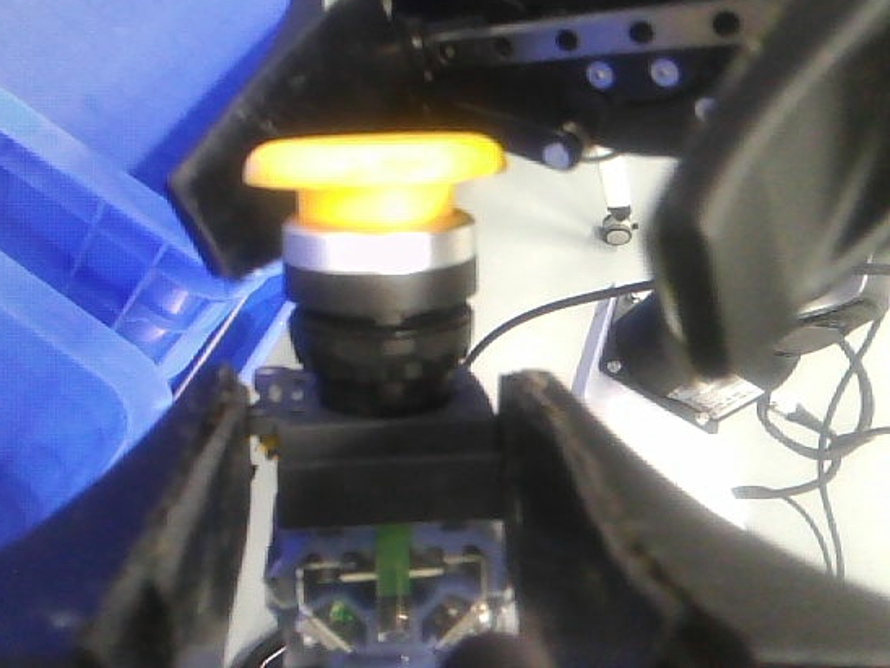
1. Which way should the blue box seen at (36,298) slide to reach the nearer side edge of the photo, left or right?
left
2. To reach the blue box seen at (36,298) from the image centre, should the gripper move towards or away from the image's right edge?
away from
